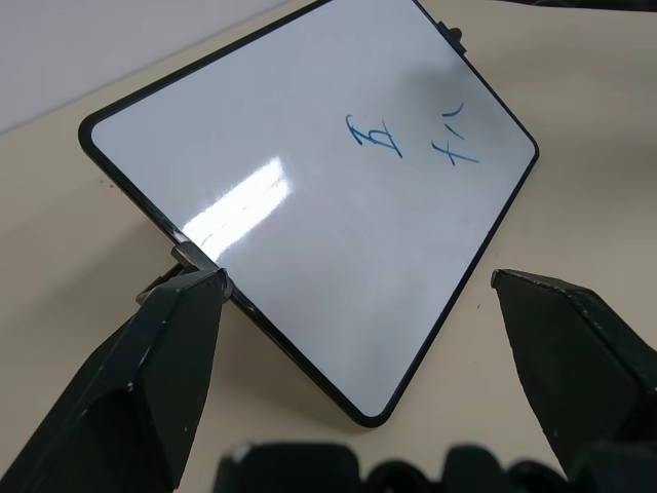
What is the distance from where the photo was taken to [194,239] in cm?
18.5

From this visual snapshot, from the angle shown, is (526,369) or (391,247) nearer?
(526,369)

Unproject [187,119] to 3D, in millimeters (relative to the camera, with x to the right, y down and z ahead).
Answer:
(-70, -64, 200)

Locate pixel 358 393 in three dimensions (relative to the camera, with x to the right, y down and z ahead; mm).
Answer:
(15, 71, 197)

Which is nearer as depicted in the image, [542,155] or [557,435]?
[557,435]

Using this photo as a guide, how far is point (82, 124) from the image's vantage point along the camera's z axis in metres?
0.176

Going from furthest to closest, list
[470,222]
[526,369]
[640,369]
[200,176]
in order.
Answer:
[470,222] > [200,176] > [526,369] > [640,369]

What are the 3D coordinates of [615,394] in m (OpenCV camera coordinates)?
(0.045, 0.023, 0.062)

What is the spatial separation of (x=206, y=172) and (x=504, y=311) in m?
0.153

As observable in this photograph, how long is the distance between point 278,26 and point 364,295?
0.167 meters

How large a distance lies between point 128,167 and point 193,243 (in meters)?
0.045

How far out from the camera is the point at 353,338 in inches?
8.10

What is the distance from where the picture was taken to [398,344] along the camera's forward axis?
21.7 centimetres

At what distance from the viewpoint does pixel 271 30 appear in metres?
0.237

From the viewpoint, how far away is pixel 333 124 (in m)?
0.238

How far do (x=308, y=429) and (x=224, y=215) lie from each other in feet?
0.401

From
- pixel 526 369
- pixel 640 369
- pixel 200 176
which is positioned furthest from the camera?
pixel 200 176

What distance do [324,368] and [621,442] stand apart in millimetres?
143

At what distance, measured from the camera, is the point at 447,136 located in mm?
276

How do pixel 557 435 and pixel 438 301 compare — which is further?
pixel 438 301

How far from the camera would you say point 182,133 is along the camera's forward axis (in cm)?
19.8

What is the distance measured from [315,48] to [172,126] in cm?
10.6

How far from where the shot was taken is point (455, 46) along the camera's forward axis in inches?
12.08
